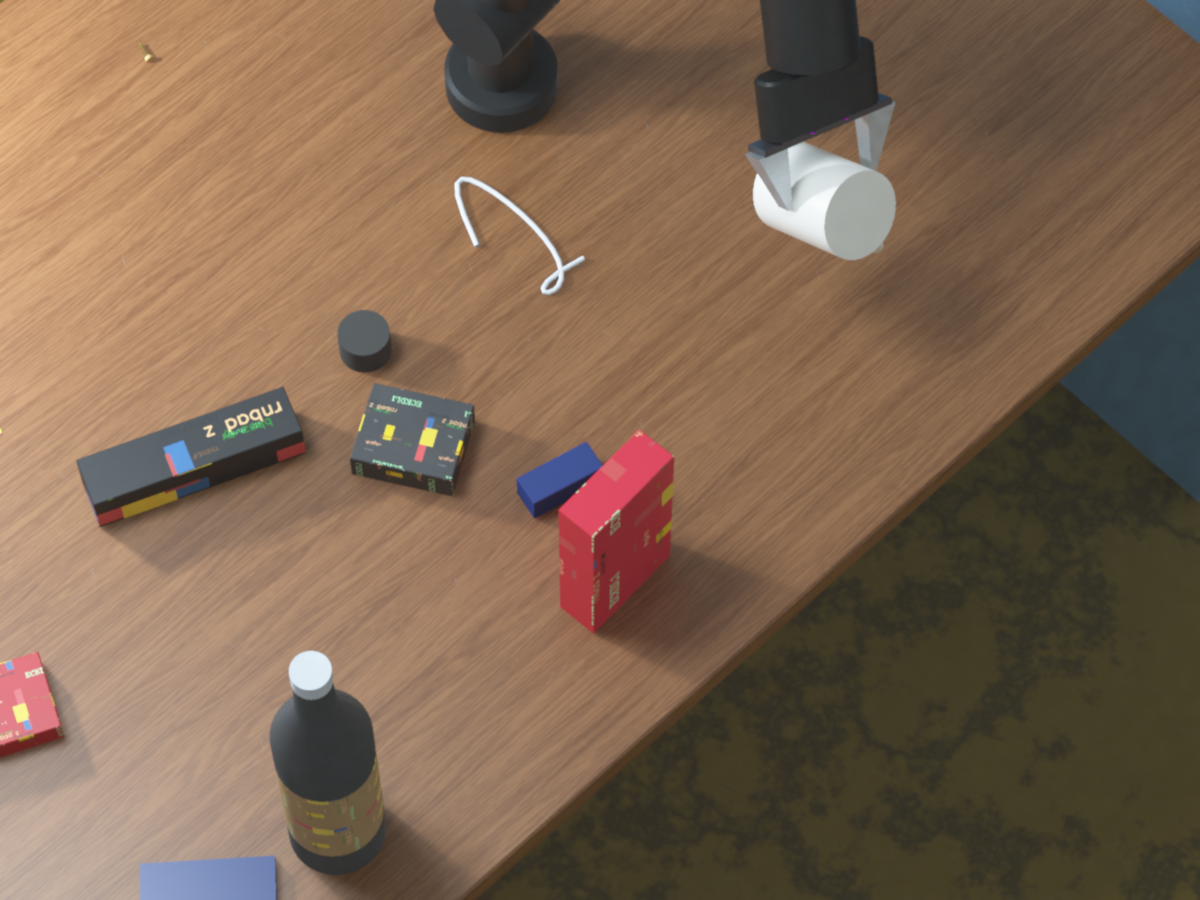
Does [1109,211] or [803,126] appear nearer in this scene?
[803,126]

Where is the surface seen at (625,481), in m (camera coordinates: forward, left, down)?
(2.672, -0.019, 0.024)

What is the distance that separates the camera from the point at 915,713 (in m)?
3.521

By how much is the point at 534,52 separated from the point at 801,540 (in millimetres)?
504

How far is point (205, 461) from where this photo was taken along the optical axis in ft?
9.286

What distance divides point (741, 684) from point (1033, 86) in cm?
77.2

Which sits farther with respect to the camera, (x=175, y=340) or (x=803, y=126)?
(x=175, y=340)

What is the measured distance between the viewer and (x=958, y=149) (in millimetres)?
3019

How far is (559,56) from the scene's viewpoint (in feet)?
10.050

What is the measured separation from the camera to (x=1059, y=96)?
3.045 m

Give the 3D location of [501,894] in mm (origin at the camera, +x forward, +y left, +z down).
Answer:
(3430, 96, 435)

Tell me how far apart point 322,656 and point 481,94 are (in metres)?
0.708

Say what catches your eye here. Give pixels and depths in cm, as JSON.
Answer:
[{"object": "cap", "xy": [364, 341], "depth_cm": 289.5}]

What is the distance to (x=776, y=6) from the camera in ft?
8.841

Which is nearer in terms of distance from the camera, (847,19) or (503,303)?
(847,19)

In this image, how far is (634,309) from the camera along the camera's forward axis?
2.944m

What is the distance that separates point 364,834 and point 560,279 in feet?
1.789

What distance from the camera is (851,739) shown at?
11.507 ft
